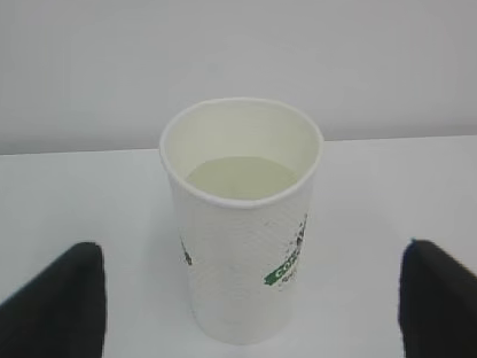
Input: Robot, how far are your fingertips from the paper cup near [240, 244]?
Options: 253 millimeters | 131 millimeters | 487 millimeters
Output: 131 millimeters
